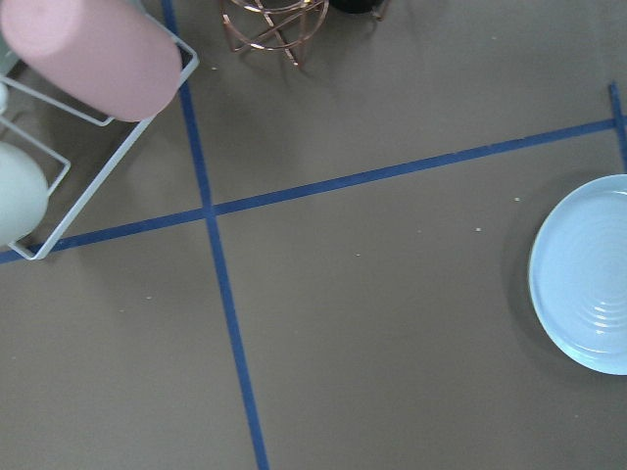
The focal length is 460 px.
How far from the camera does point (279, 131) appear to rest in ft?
1.37

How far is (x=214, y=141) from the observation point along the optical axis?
0.41m

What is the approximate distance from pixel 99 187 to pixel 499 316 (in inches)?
15.22

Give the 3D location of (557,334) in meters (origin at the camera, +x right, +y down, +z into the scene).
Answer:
(0.230, 0.091, 0.429)

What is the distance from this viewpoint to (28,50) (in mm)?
267

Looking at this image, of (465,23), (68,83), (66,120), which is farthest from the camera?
(465,23)

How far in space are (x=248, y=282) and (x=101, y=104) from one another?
187 mm

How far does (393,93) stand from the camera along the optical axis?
42.6cm

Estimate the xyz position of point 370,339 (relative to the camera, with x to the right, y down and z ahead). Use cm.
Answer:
(5.3, 9.4, 42.3)

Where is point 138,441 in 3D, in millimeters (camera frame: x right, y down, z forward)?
(-157, 182, 406)

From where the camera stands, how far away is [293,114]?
419 millimetres

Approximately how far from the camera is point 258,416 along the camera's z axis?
1.361 feet

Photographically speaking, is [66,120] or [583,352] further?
[583,352]

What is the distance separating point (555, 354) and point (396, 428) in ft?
0.56

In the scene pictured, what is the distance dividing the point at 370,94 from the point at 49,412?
0.41 m

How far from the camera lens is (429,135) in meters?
0.43

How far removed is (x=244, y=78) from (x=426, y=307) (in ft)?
0.89

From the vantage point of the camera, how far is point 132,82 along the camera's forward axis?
31.8 cm

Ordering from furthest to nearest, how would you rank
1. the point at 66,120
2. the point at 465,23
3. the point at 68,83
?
the point at 465,23 → the point at 66,120 → the point at 68,83

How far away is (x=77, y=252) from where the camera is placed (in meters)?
0.40

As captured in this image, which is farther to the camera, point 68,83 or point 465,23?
point 465,23

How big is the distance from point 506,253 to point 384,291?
4.86 inches

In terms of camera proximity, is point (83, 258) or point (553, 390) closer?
point (83, 258)
